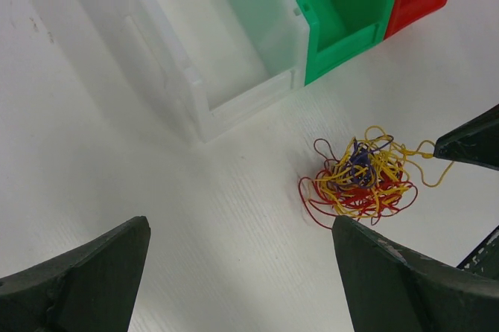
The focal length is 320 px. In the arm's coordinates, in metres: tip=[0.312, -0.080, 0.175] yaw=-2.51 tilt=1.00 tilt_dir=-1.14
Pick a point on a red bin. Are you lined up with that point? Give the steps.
Red bin: pixel (402, 15)
Going straight down, the gripper lands at: (190, 213)
Offset right in the image: about 0.226 m
Offset up in the image: about 0.215 m
Image right, in the arm's axes = (cos(yaw), sin(yaw)) = (cos(-2.51), sin(-2.51)) = (-0.807, -0.590)
Image up, in the arm's axes = (-sin(yaw), cos(yaw)) = (0.590, -0.807)
Move = offset right * image right + offset up * image up = 0.226 * (-0.807, -0.590) + 0.215 * (0.590, -0.807) = (-0.056, -0.307) m
Target = tip + move = (0.312, -0.080) + (-0.056, -0.307) = (0.256, -0.387) m
Distance to move = sqrt((-0.056)^2 + (-0.307)^2) = 0.312 m
Lined up (within 0.02 m)? 0.312 >= 0.02, so no
